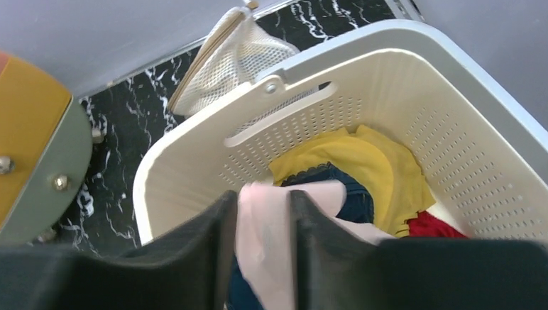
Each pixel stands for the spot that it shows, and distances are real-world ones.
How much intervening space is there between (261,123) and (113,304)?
252 mm

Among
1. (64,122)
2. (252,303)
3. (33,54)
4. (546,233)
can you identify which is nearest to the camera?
(546,233)

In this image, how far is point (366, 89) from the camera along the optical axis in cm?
29.6

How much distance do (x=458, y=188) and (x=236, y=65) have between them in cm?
26.0

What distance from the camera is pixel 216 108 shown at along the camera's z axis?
239 millimetres

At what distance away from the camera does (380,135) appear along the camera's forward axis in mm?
349

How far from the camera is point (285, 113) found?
0.290 meters

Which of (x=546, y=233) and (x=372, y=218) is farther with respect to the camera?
(x=372, y=218)

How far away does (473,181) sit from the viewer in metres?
0.269

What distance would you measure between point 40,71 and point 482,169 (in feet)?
1.527

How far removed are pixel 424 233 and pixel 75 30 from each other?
541 millimetres

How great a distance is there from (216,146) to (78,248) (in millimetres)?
311

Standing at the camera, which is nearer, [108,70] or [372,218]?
[372,218]

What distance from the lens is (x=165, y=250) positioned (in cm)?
7.4

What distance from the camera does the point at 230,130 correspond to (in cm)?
26.6

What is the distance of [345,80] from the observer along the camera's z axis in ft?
0.906

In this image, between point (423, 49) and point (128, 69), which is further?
point (128, 69)

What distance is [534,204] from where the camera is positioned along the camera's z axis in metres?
0.212

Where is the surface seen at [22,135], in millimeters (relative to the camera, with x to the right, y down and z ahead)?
(-285, -23, 351)

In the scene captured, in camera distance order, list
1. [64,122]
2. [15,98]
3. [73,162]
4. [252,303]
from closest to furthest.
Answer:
[252,303], [15,98], [64,122], [73,162]

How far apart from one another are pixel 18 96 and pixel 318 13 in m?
0.413

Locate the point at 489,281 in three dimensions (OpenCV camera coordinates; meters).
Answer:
(0.022, 0.013, 0.031)

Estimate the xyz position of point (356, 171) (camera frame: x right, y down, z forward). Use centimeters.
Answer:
(9.4, 1.9, 34.8)
